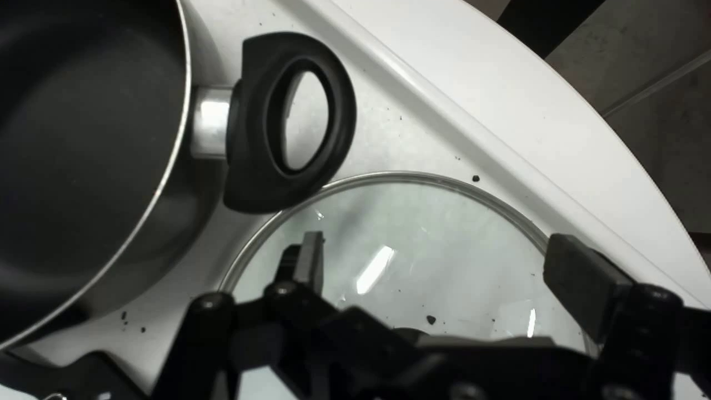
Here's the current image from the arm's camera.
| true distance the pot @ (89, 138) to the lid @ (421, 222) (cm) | 24.4 |
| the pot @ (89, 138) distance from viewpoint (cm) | 29.4 |
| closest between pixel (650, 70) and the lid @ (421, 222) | lid @ (421, 222) |
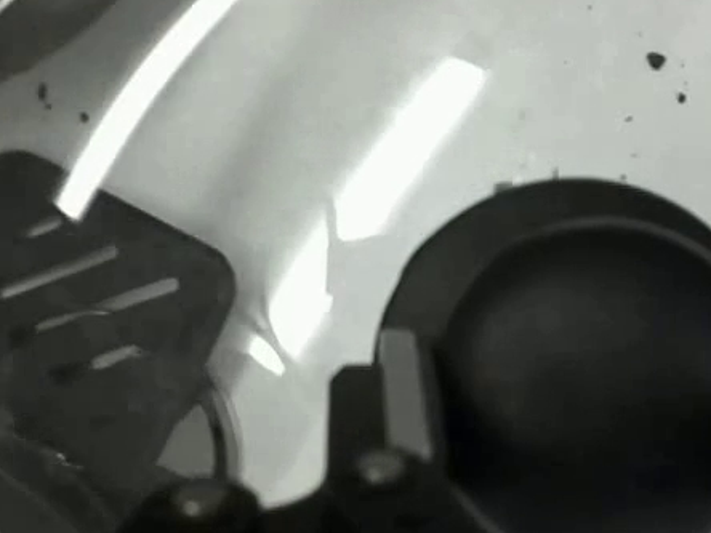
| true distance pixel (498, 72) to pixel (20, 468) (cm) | 20.4 |
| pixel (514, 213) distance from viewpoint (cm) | 17.1 |
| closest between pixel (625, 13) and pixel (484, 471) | pixel (484, 471) |
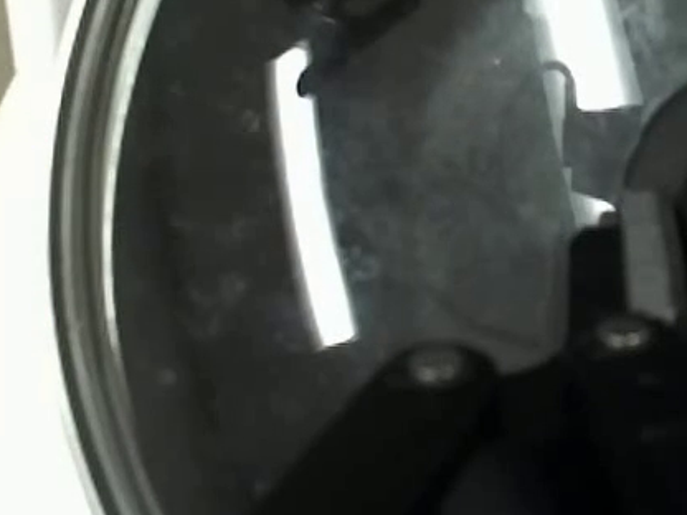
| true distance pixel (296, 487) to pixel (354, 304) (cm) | 11.6 |
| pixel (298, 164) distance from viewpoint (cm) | 22.4 |
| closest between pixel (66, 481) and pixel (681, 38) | pixel (681, 38) |
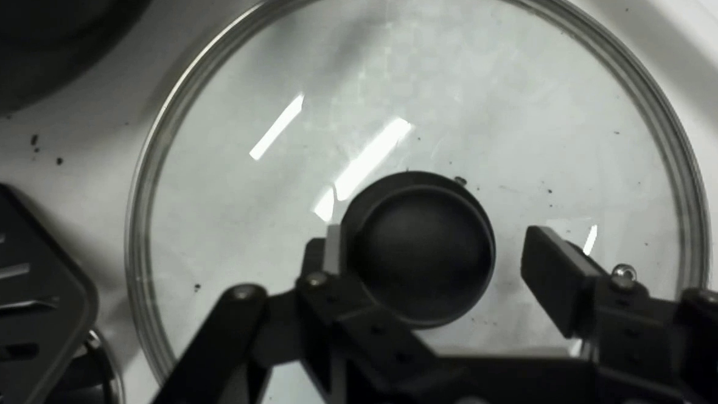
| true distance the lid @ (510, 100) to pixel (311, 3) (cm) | 10.3 |
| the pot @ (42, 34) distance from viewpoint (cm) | 16.5 |
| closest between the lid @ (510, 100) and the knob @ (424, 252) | knob |
